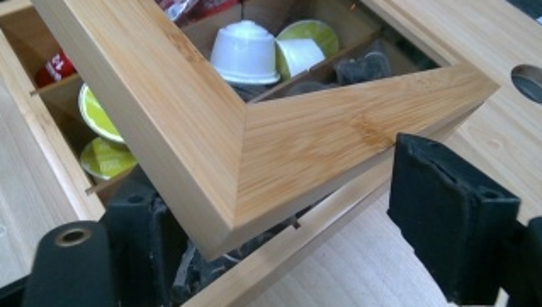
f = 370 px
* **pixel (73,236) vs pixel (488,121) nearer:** pixel (73,236)
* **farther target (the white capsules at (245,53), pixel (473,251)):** the white capsules at (245,53)
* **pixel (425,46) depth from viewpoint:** 24.4 cm
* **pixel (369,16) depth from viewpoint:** 25.8 cm
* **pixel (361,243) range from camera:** 25.4 cm
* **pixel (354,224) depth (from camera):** 26.0 cm
